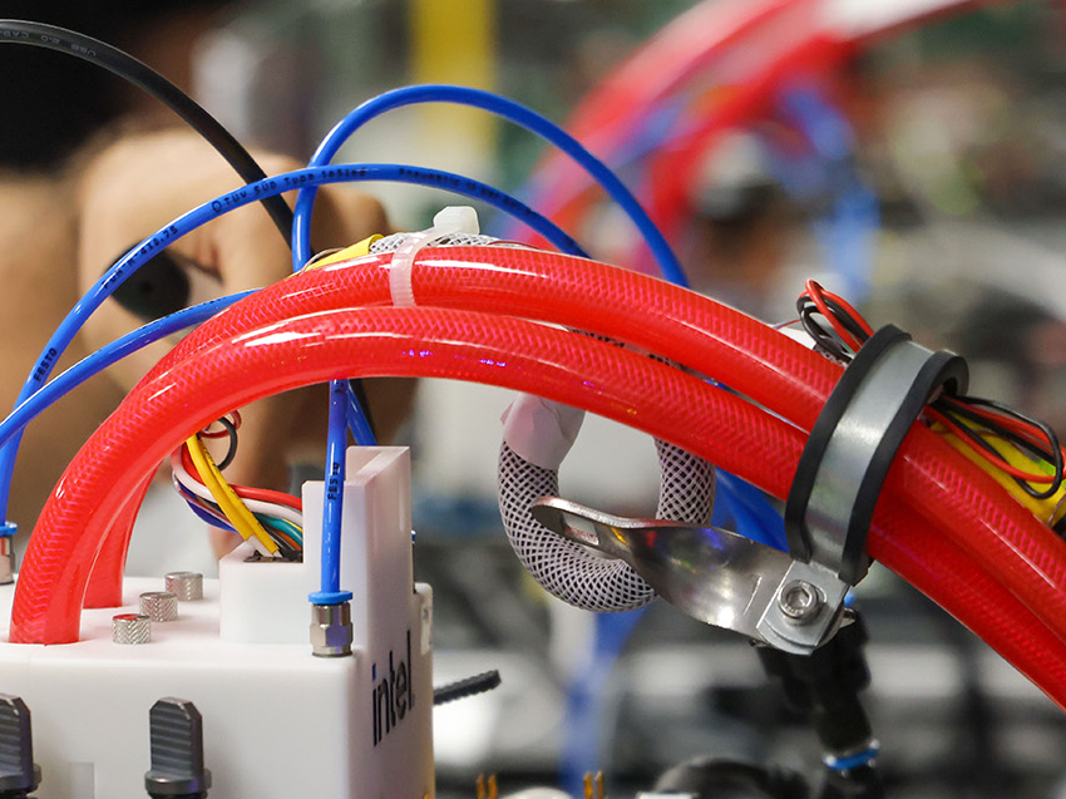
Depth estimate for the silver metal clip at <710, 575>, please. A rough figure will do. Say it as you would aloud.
thirty-one inches
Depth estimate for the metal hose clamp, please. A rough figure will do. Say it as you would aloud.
twenty-nine inches
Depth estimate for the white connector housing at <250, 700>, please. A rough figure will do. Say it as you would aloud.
thirty-one inches
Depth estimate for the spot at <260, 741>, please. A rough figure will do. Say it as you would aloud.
thirty-one inches
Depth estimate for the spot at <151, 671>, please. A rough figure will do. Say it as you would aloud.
thirty-one inches
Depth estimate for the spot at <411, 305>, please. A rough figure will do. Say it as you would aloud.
thirty-one inches
